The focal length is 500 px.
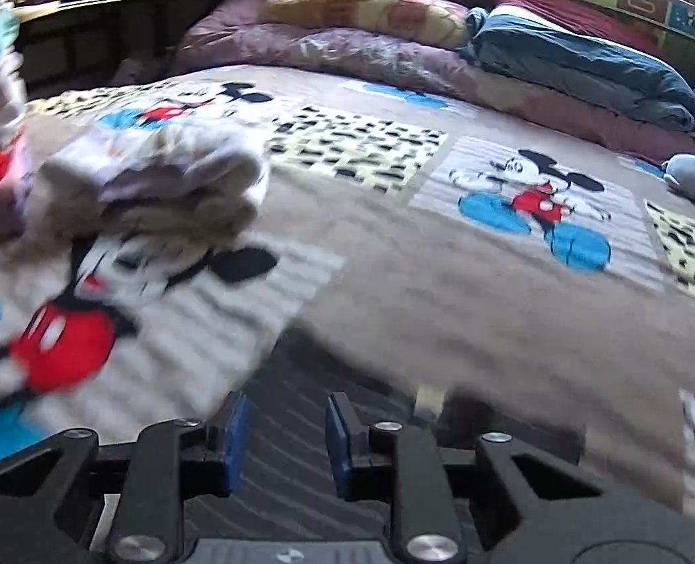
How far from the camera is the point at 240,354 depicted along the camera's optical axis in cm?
30.9

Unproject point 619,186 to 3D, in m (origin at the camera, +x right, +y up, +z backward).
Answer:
(0.434, 0.149, -0.696)

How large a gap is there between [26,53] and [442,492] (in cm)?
206.6

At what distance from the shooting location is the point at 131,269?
0.372 m

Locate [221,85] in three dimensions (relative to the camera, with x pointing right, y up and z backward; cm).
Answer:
(-24.8, 40.0, -92.9)

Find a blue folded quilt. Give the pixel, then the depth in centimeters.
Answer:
(587, 63), 91.7 centimeters

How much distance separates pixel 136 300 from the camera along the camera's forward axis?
0.339 m

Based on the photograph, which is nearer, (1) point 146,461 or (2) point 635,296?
(1) point 146,461

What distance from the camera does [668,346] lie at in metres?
0.363

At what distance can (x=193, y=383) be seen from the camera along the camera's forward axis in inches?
11.09

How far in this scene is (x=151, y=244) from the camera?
0.407m

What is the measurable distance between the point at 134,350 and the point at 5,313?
0.122 meters

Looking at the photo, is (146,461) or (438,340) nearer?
(146,461)

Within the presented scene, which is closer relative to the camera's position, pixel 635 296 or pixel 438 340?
pixel 438 340

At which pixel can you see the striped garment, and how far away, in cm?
(292,391), 28.4 cm

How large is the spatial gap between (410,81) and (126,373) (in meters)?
0.945

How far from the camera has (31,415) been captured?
0.239 metres

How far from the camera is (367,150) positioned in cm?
66.6

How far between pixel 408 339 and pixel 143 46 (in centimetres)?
196.3
